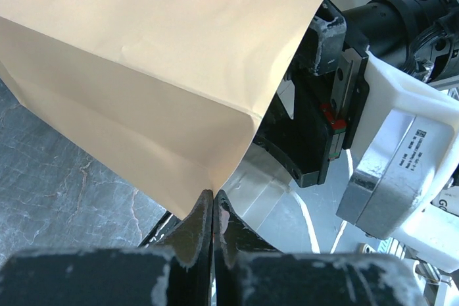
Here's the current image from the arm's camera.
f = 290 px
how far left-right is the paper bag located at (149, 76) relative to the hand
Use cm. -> left: 2.4
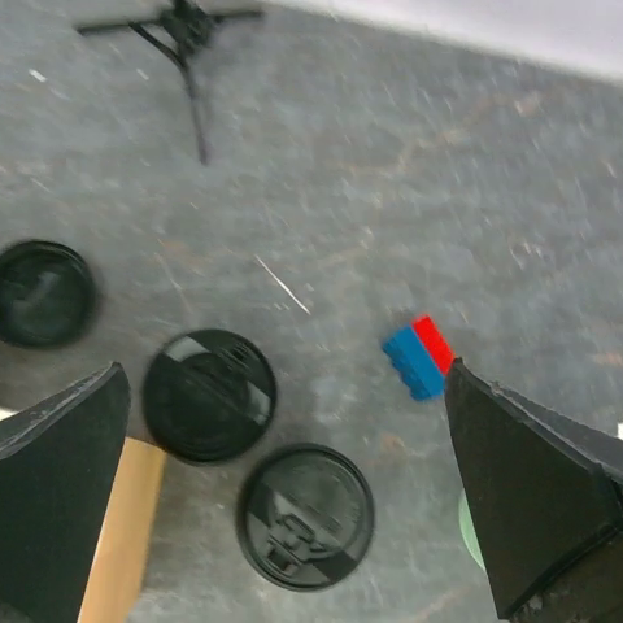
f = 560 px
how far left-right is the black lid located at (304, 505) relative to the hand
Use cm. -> right: 0.9
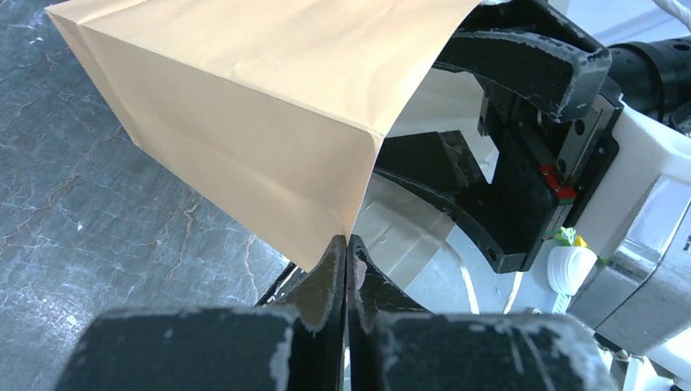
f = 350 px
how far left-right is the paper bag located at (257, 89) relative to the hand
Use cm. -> left: 3.0
